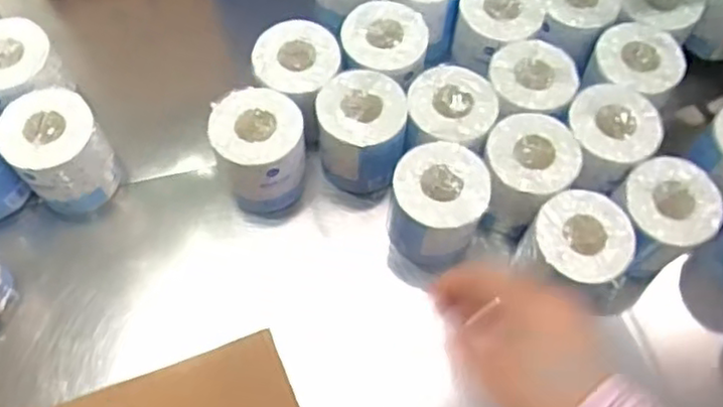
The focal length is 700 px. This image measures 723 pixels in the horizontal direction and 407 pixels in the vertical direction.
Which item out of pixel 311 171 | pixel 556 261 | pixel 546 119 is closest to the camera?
pixel 556 261

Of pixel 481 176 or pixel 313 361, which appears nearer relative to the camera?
pixel 481 176

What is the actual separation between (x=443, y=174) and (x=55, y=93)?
16.90 inches

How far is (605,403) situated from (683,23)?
614 millimetres

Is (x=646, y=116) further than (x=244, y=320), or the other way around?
(x=244, y=320)

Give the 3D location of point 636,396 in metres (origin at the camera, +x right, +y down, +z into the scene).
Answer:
(0.140, 0.098, 0.354)

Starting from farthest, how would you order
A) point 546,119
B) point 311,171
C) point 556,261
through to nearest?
point 311,171 > point 546,119 > point 556,261

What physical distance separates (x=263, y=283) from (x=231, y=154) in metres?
0.199

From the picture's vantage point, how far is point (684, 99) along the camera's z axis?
3.414ft

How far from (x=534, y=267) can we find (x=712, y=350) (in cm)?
34.2

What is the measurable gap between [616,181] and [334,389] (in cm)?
40.9

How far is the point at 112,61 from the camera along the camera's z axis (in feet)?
3.538

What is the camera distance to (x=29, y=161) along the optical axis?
73.0 cm

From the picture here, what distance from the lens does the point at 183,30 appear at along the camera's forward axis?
1109 millimetres

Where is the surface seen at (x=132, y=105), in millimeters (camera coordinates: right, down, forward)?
(-372, -159, 1129)

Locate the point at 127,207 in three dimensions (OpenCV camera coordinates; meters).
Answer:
(-0.289, 0.004, 0.859)

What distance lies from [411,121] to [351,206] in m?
0.137

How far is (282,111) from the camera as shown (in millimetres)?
752

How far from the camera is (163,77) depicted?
113.7 cm

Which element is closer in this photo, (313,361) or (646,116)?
(646,116)

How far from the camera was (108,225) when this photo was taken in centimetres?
85.3

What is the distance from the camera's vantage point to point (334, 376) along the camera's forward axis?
845mm

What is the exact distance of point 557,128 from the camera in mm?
750
